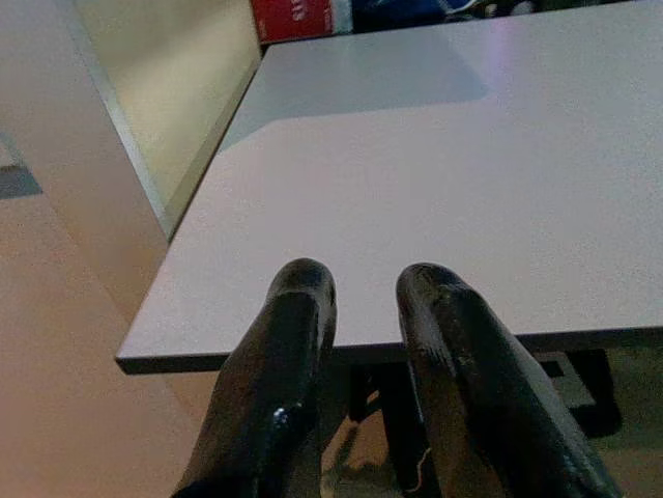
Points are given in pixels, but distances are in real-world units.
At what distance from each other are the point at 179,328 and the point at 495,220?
0.20 meters

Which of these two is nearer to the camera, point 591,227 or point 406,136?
point 591,227

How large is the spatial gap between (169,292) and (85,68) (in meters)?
0.17

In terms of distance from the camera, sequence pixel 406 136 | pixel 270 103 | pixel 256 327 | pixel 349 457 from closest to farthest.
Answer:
pixel 256 327
pixel 406 136
pixel 270 103
pixel 349 457

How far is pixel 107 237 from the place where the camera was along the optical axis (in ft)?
1.25

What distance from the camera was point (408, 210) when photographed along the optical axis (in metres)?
0.29

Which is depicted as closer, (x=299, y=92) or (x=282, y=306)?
(x=282, y=306)

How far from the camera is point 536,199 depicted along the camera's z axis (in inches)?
11.08

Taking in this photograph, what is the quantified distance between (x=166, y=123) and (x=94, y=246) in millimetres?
133

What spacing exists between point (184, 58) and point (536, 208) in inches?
15.33

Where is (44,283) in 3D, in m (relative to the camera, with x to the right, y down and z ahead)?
(-0.300, 0.040, 0.437)

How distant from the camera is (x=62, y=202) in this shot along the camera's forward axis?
0.36 m

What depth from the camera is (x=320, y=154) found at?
0.38 m

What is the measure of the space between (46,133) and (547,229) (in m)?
0.36

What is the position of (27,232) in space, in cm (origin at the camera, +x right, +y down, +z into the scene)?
(-28.2, -1.1, 38.8)

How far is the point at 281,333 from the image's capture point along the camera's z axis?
67 mm

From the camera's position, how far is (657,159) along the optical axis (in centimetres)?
30.4

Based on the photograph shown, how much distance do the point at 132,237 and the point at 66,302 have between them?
15.0 centimetres

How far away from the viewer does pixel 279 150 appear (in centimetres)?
38.7

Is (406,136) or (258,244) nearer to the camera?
(258,244)

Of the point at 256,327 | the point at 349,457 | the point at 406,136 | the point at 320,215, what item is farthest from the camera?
the point at 349,457

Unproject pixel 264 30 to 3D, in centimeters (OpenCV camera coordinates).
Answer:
(-12.2, -39.1, 76.4)

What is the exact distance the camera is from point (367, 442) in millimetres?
857
